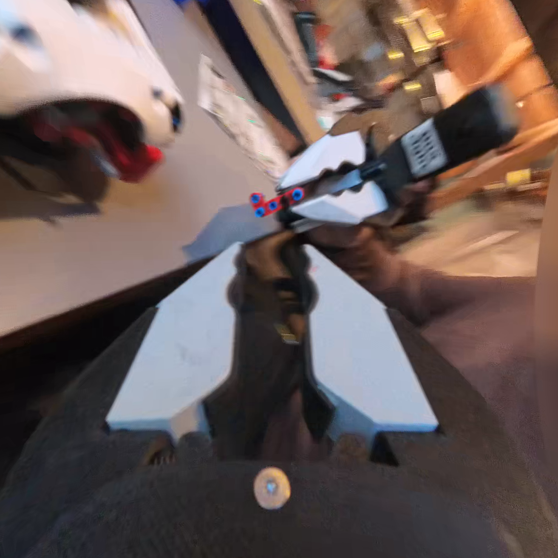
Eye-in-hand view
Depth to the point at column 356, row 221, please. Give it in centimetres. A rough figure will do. 22cm.
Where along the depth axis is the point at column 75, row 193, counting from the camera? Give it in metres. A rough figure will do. 0.15m.
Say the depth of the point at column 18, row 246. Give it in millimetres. 118mm.
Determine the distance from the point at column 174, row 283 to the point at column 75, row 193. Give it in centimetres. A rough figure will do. 9cm.
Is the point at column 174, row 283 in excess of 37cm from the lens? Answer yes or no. No.
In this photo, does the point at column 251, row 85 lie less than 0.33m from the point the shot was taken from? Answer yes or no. No.
